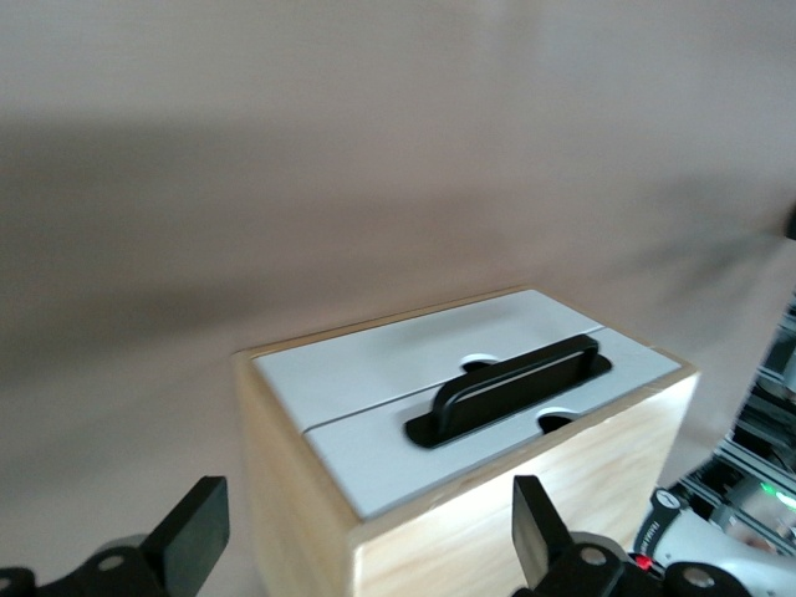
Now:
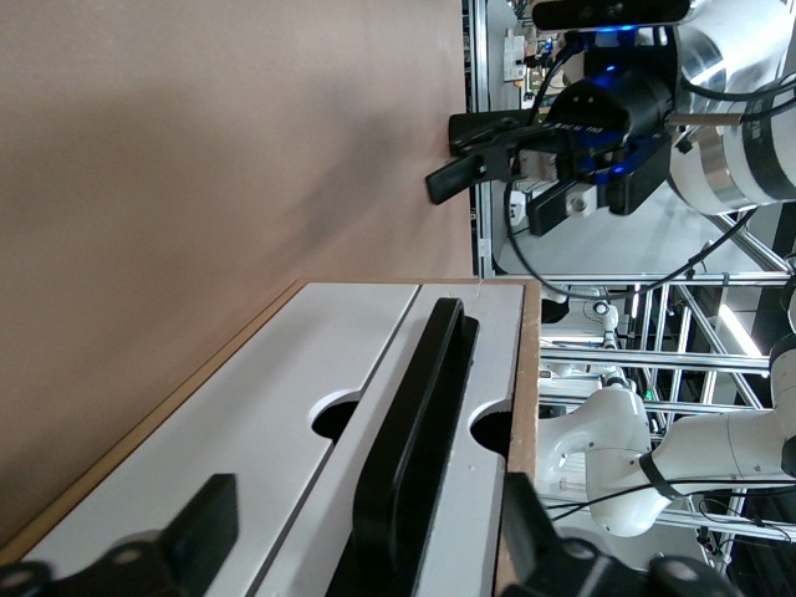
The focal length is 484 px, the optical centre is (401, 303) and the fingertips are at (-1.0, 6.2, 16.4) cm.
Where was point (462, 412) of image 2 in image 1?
[543, 404]
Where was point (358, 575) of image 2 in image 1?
[426, 424]
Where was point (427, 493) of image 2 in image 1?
[482, 419]
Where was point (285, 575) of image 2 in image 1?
[399, 406]
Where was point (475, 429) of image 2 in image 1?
[545, 418]
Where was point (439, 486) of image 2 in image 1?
[492, 422]
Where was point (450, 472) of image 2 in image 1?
[506, 422]
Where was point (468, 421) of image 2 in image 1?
[542, 410]
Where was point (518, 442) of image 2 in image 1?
[558, 432]
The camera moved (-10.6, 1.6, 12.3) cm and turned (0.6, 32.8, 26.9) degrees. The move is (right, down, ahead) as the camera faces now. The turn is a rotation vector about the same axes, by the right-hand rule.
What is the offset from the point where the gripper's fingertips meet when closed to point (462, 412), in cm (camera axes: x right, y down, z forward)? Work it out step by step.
In image 1: (543, 404)
Lens distortion: small
Without the rotation = (543, 404) rotated by (-0.6, -32.8, -26.9) degrees = (300, 398)
Disparity in x = 300 − 462 = -162 px
Pixels from centre = 300 − 401 = -101 px
Depth = (focal length × move right − pixels from centre × move ahead) / disparity = (484 × (-10.6) − (-101) × 12.3) / (-162) = (-5130.4 − (-1242.3)) / (-162) = -3888.1 / (-162) = 24.0 cm
Right of the camera = (x − centre x) × depth / focal length = (462 − 401) × 24.0 / 484 = 3.0 cm
Down from the camera = (y − centre y) × depth / focal length = (412 − 303) × 24.0 / 484 = 5.4 cm
From the fingertips = (right, down, depth) − fingertips = (3.0, 5.4, 24.0) − (-1.0, 6.2, 16.4) = (4.0, -0.8, 7.6) cm
Between the fingers? no
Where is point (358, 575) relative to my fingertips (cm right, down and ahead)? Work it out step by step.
In image 1: (426, 424)
Lens distortion: small
Without the rotation = (426, 424) rotated by (-0.6, -32.8, -26.9) degrees = (200, 486)
Disparity in x = 200 − 358 = -158 px
Pixels from centre = 200 − 401 = -201 px
Depth = (focal length × move right − pixels from centre × move ahead) / disparity = (484 × (-10.6) − (-201) × 12.3) / (-158) = (-5130.4 − (-2472.3)) / (-158) = -2658.1 / (-158) = 16.8 cm
Right of the camera = (x − centre x) × depth / focal length = (358 − 401) × 16.8 / 484 = -1.5 cm
Down from the camera = (y − centre y) × depth / focal length = (575 − 303) × 16.8 / 484 = 9.4 cm
From the fingertips = (right, down, depth) − fingertips = (-1.5, 9.4, 16.8) − (-1.0, 6.2, 16.4) = (-0.5, 3.2, 0.4) cm
Between the fingers? no
